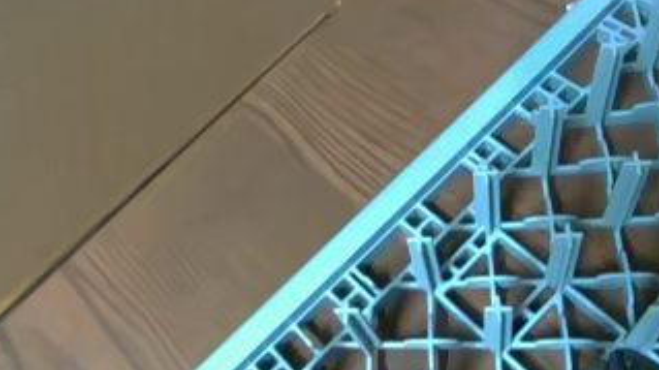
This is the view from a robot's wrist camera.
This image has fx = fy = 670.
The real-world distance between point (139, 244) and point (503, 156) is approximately 272mm.
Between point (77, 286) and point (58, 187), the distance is 82mm.
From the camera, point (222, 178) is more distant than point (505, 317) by 106mm.
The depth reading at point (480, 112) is 459mm.
